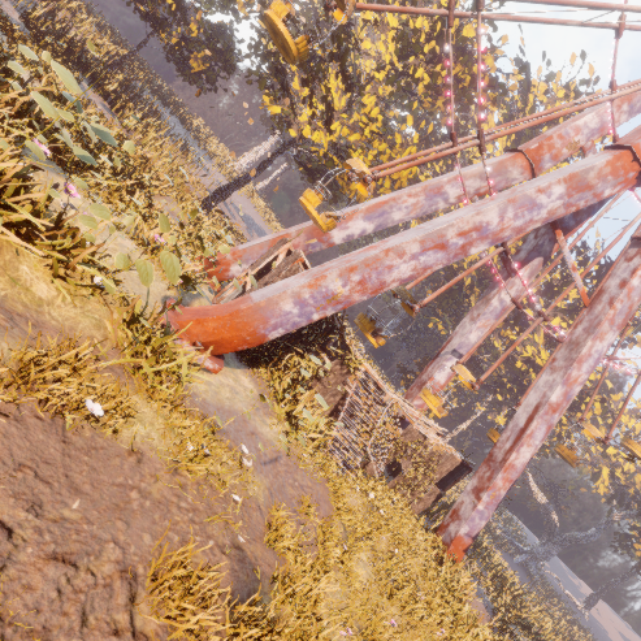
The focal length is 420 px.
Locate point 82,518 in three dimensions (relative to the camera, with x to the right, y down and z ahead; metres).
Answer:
(-2.71, 2.29, 4.86)

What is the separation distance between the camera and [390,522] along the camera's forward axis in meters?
15.0

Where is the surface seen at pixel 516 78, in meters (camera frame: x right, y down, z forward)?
(22.93, -27.82, 48.56)

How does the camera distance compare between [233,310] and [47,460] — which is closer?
[47,460]

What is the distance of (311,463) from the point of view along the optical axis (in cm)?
1229

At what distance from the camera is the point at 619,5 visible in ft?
49.1

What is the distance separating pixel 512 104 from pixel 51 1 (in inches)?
1719

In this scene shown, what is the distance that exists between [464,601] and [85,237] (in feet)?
54.5

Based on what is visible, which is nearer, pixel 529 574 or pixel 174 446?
pixel 174 446

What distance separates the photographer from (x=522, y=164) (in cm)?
1978

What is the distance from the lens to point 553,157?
19.9m

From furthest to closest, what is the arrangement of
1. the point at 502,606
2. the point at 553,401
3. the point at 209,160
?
the point at 209,160
the point at 502,606
the point at 553,401

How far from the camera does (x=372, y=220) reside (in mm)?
19704

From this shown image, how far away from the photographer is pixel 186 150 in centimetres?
3483

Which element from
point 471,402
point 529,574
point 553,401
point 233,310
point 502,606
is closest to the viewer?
point 233,310

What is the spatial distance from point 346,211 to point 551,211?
356 inches

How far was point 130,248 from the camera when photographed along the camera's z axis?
13.2 m

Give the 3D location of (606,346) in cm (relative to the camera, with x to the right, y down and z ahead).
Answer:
(1208, 111, 1659)

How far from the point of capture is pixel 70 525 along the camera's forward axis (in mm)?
4651

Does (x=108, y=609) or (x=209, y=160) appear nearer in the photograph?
(x=108, y=609)

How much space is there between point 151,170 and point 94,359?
18.4 meters

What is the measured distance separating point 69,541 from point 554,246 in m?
23.9

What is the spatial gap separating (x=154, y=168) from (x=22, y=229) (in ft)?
54.7
